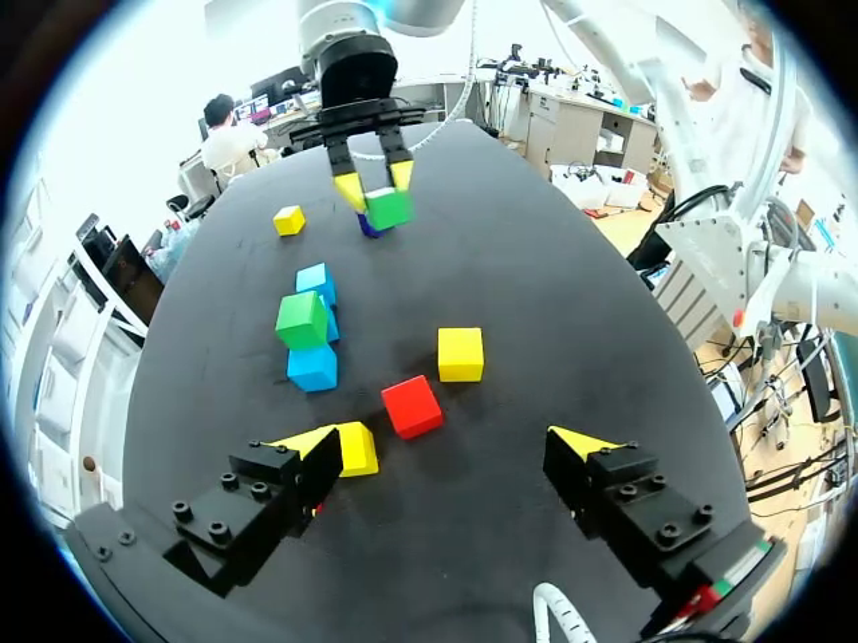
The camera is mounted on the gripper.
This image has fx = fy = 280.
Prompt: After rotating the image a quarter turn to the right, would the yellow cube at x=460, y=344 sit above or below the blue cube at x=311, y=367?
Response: Below.

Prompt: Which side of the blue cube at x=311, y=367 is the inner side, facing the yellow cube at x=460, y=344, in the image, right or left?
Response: Right.

